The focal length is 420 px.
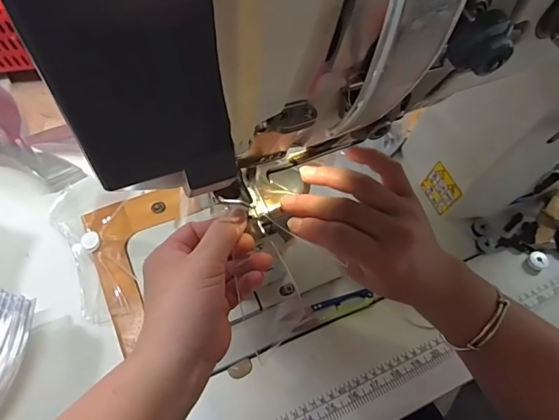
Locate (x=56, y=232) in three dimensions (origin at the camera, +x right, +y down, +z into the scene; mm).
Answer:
(-267, 27, 512)

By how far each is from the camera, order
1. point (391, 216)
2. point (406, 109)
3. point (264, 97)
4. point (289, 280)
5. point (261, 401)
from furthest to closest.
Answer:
point (289, 280)
point (261, 401)
point (391, 216)
point (406, 109)
point (264, 97)

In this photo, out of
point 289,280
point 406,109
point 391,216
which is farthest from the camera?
point 289,280

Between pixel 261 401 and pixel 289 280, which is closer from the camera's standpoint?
pixel 261 401

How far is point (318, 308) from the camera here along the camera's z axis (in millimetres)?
466

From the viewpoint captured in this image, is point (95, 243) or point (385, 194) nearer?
point (385, 194)

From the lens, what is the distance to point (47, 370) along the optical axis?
1.408ft

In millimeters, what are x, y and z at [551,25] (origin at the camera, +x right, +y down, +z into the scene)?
(123, -83, 190)

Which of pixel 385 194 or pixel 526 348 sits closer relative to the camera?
pixel 385 194

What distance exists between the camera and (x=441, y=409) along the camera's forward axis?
1.988 ft

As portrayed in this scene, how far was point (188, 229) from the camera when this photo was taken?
31.9 cm

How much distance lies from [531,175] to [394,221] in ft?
1.27

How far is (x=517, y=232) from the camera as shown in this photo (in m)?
0.53

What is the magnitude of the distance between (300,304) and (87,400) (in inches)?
10.12

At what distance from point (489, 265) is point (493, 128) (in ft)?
0.59

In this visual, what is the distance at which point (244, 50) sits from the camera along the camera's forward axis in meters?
0.14

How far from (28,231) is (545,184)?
606 millimetres

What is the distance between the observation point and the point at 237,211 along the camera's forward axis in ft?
1.01

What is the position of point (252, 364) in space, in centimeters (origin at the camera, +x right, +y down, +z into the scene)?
(-2.7, 15.7, 43.3)

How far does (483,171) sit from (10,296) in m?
0.49

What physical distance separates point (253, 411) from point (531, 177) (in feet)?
1.52

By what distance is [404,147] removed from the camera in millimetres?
558

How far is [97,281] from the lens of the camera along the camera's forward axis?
470 millimetres
